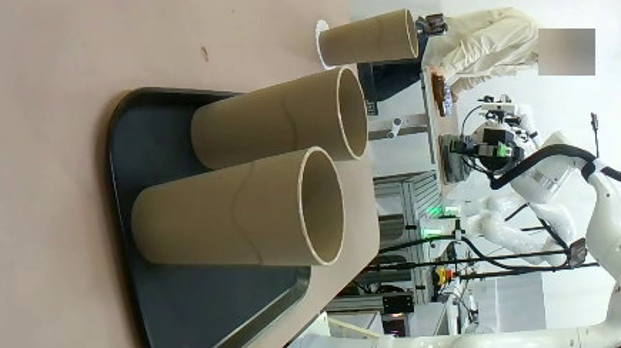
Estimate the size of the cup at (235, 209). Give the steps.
True span ≈ 17.2 cm
Endpoints: (131, 213), (343, 205)
Apparent span = √((343 − 131)² + (213 − 205)²) = 212 px
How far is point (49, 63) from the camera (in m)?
0.30
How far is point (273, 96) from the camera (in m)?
0.45
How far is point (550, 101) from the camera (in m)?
3.31
